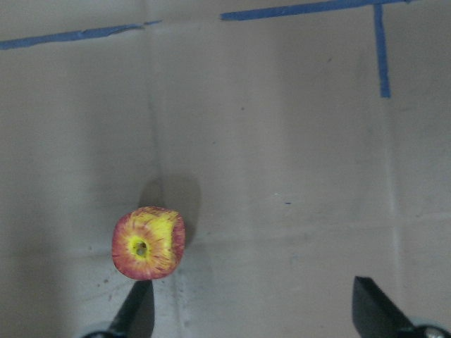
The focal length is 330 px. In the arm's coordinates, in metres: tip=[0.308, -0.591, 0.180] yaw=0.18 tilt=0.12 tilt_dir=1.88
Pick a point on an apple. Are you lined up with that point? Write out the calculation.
Apple: at (149, 234)
Spot straight below the gripper: (242, 225)
Error right in the picture: about -0.084 m
Error up in the picture: about 0.004 m
Picture right, in the arm's axes = (cos(yaw), sin(yaw)) = (cos(0.18), sin(0.18)) = (0.984, 0.179)
Picture up, in the arm's axes = (-sin(yaw), cos(yaw)) = (-0.179, 0.984)
Move = error right * picture right + error up * picture up = -0.084 * (0.984, 0.179) + 0.004 * (-0.179, 0.984) = (-0.083, -0.011) m
Goal = tip + move = (0.308, -0.591) + (-0.083, -0.011) = (0.225, -0.602) m
Distance to move = sqrt((-0.083)^2 + (-0.011)^2) = 0.084 m
Lined up (within 0.02 m)? 0.084 >= 0.02, so no
